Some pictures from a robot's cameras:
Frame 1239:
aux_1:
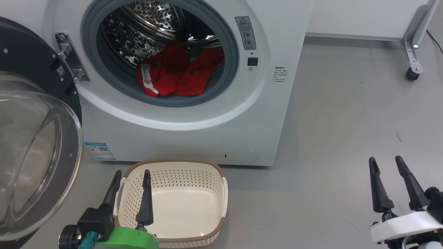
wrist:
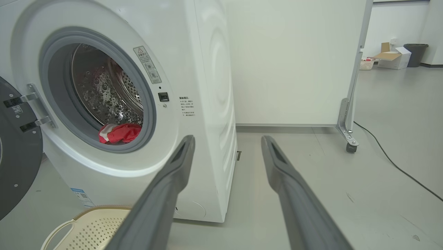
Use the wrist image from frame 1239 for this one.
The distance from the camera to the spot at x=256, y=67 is 33.7 inches.
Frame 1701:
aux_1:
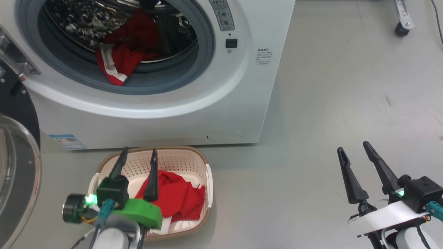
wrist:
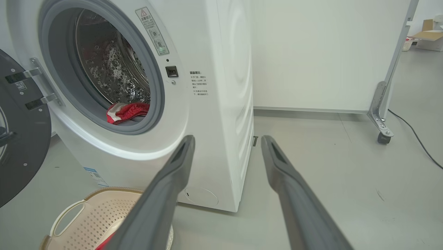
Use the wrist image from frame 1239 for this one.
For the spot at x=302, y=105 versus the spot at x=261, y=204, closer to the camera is the spot at x=261, y=204.
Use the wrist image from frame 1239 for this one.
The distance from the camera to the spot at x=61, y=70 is 17.3 inches.
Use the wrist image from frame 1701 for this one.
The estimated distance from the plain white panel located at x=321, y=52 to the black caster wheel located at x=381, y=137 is 17.7 inches.
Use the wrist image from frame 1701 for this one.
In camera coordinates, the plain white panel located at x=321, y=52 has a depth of 28.3 inches.
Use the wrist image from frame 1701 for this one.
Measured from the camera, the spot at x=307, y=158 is 27.6 inches away.
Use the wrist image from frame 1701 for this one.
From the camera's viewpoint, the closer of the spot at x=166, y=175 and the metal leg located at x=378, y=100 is the spot at x=166, y=175.
